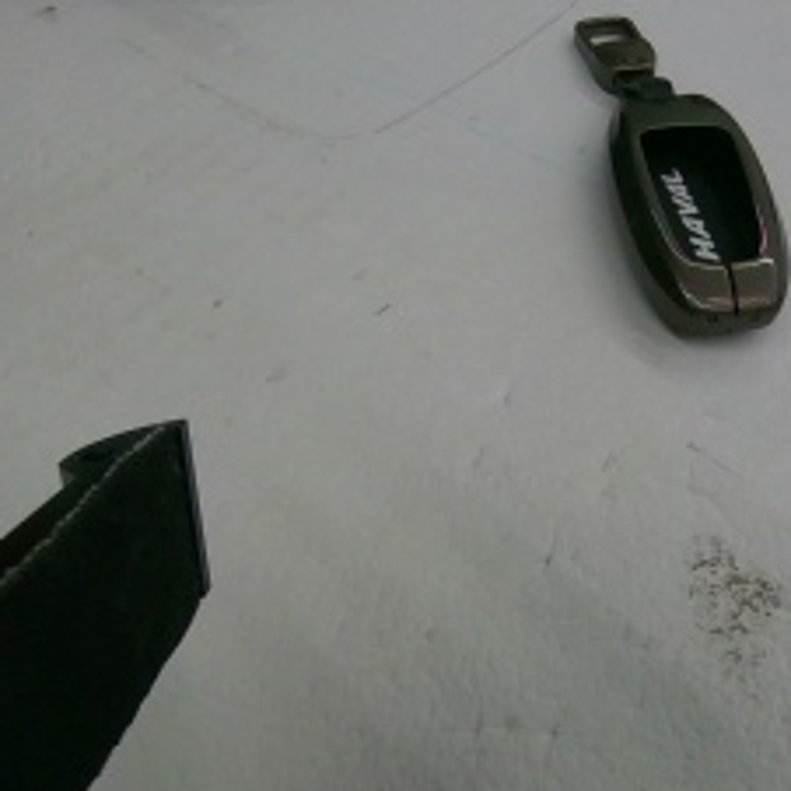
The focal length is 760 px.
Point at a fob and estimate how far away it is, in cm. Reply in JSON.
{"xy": [701, 211], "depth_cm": 19.3}
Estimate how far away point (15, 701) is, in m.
0.060
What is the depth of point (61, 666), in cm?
6.6
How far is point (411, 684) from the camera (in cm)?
13.9
